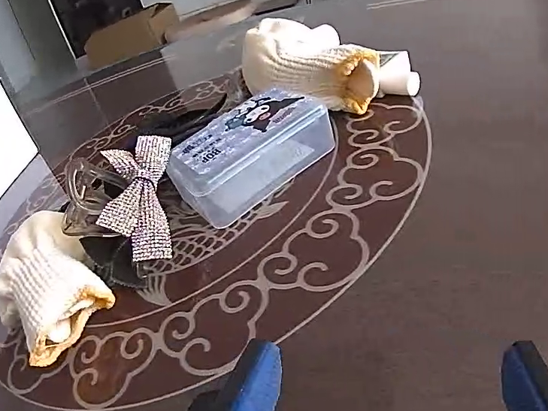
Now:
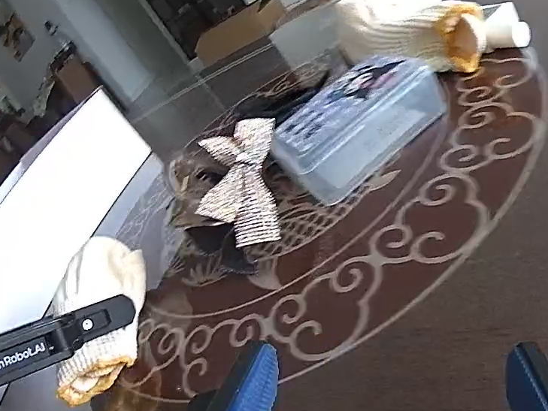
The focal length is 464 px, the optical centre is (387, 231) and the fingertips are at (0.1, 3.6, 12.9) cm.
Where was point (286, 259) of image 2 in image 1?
[175, 277]
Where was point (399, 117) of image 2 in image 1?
[291, 151]
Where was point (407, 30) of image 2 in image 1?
[309, 68]
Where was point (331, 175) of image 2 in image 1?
[223, 200]
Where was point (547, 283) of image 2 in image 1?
[425, 316]
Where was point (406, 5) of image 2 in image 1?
[311, 44]
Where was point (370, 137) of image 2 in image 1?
[263, 167]
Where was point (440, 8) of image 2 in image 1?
[342, 51]
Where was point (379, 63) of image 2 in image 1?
[278, 96]
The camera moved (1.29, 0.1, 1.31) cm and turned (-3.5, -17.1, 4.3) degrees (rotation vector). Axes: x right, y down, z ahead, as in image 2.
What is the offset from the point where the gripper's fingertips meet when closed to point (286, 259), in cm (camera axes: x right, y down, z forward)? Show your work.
Match in image 1: (175, 277)
Lens distortion: too large to triangulate
Depth by eye ~ 23.1 cm
Right of the camera = (x - centre x) * depth / focal length = (286 - 387) * 23.1 / 464 = -5.0 cm
Down from the camera = (y - centre y) * depth / focal length = (259 - 231) * 23.1 / 464 = 1.4 cm
Offset = (right, down, depth) - fingertips = (-5.0, 1.4, 23.1) - (0.1, 3.6, 12.9) = (-5.1, -2.2, 10.2) cm
Between the fingers? no
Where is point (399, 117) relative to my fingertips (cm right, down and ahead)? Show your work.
Match in image 1: (291, 151)
Lens distortion: too large to triangulate
Depth by eye ~ 24.7 cm
Right of the camera = (x - centre x) * depth / focal length = (399 - 387) * 24.7 / 464 = 0.6 cm
Down from the camera = (y - centre y) * depth / focal length = (117 - 231) * 24.7 / 464 = -6.1 cm
Offset = (right, down, depth) - fingertips = (0.6, -6.1, 24.7) - (0.1, 3.6, 12.9) = (0.5, -9.7, 11.8) cm
Between the fingers? no
